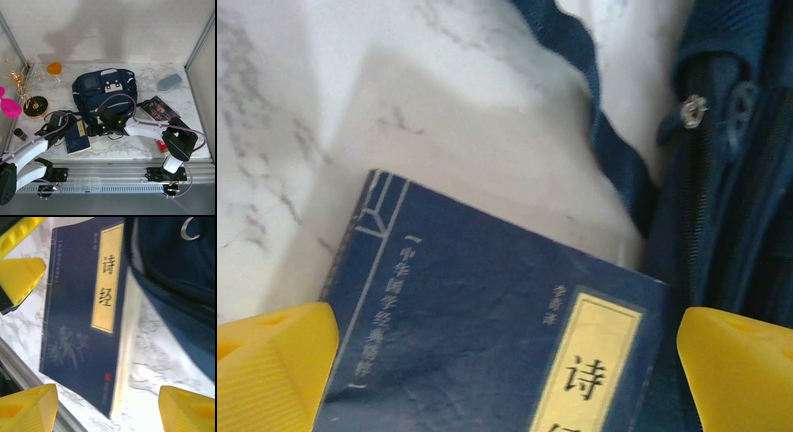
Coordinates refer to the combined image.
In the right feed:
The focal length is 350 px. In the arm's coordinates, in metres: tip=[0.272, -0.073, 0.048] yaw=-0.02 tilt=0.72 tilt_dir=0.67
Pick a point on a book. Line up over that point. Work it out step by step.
Book: pixel (478, 351)
Going straight down, the gripper lands at: (463, 298)
Gap right in the image ≈ 0.005 m
Gap up in the image ≈ -0.020 m
Image right, in the arm's axes = (cos(yaw), sin(yaw)) = (cos(-0.02), sin(-0.02)) = (1.000, -0.020)
Image up, in the arm's axes = (-sin(yaw), cos(yaw)) = (0.020, 1.000)
Move = gap right × image right + gap up × image up = 0.005 × (1.000, -0.020) + (-0.020) × (0.020, 1.000) = (0.005, -0.020) m
Target = tip + move = (0.272, -0.073) + (0.005, -0.020) = (0.277, -0.093) m
Length of the move = √(0.005² + (-0.020)²) = 0.021 m
Lined up before moving (within 0.02 m)? 0.021 ≥ 0.02, so no
